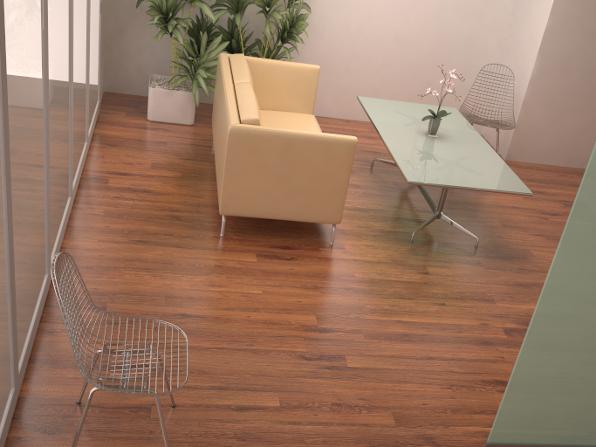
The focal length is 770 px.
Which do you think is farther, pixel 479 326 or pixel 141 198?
pixel 141 198

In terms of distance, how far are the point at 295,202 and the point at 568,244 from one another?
237 centimetres

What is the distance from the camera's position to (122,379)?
317 cm

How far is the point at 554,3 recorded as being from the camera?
7.12 m

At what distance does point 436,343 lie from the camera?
14.9ft

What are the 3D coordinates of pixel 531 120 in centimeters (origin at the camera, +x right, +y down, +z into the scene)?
(230, -100, 761)

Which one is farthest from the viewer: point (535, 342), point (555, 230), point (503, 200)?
point (503, 200)

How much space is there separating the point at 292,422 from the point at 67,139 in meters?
2.41

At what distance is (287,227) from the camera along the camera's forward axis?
5647 millimetres

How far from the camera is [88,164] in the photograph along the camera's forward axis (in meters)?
6.10

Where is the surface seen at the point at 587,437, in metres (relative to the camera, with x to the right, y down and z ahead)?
(1.48, 1.09, 3.83)

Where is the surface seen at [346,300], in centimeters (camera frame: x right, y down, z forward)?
(31, 49, 484)

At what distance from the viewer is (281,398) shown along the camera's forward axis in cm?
387

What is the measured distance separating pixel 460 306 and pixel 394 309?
1.57 feet

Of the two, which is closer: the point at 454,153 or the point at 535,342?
the point at 535,342

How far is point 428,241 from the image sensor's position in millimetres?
5807

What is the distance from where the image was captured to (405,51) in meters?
7.89

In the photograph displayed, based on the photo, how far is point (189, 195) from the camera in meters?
5.88

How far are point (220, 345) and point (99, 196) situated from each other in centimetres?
193

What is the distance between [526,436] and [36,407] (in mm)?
2384

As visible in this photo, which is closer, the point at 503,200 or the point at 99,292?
the point at 99,292

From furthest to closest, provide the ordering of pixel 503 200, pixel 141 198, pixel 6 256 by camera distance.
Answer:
pixel 503 200 > pixel 141 198 > pixel 6 256

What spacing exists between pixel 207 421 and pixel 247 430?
7.8 inches
